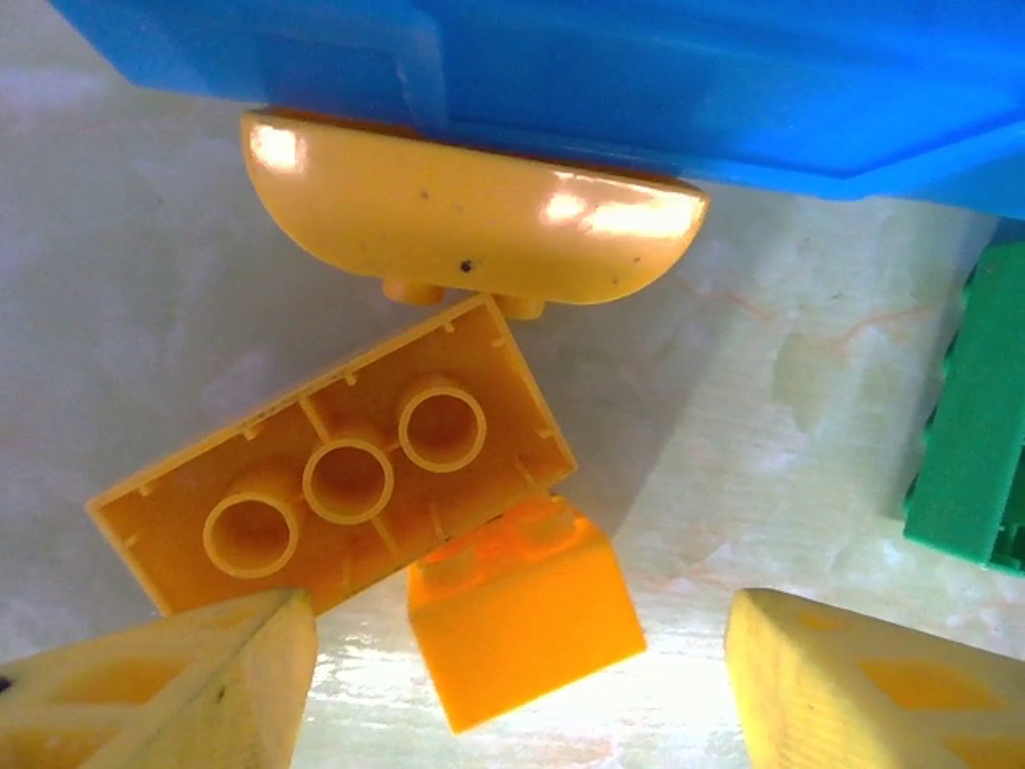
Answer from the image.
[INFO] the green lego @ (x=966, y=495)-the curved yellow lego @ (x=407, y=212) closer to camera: the curved yellow lego
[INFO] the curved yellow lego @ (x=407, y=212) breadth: 1.9 cm
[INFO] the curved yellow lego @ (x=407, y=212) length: 5.9 cm
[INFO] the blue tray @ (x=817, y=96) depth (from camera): 7.9 cm
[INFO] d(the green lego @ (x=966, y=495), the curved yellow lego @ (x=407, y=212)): 11.5 cm
